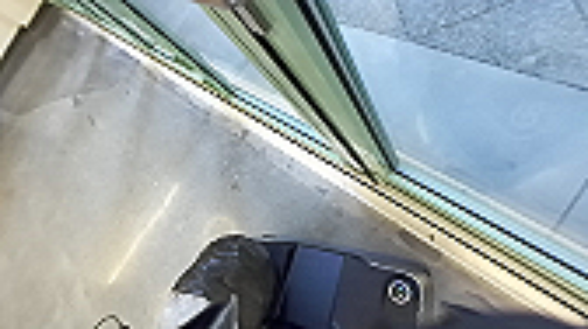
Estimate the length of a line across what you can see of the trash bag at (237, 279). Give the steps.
Real size ≈ 23.4 cm
Endpoints: (198, 257), (271, 298)
Size in pixels = √((271 − 198)² + (298 − 257)²) = 84 px
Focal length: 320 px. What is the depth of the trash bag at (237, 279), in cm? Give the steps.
Depth = focal length × real size / size in pixels = 320 × 23.4 / 84 = 89.1 cm
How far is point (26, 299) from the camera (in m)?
1.947
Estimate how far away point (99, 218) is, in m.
1.877
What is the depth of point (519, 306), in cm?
88.8
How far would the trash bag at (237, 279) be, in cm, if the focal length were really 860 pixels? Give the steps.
Depth = focal length × real size / size in pixels = 860 × 23.4 / 84 = 239.6 cm
